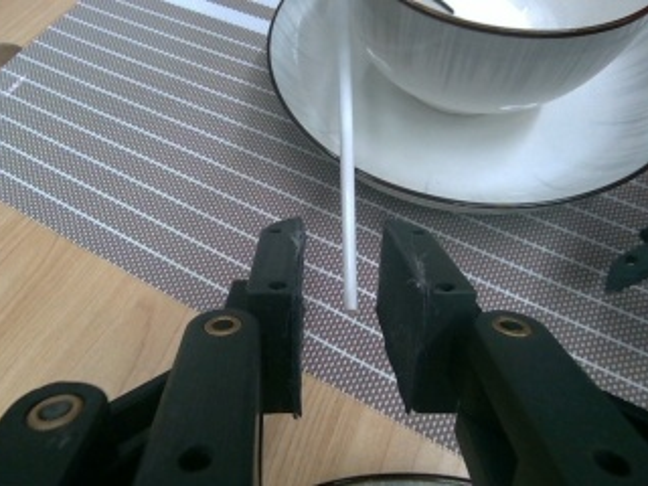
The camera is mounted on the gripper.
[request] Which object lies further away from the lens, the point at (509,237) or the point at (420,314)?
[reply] point at (509,237)
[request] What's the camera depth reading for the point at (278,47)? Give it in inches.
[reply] 7.7
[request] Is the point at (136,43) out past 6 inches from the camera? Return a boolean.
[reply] true
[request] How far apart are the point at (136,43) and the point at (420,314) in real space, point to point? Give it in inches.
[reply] 9.4
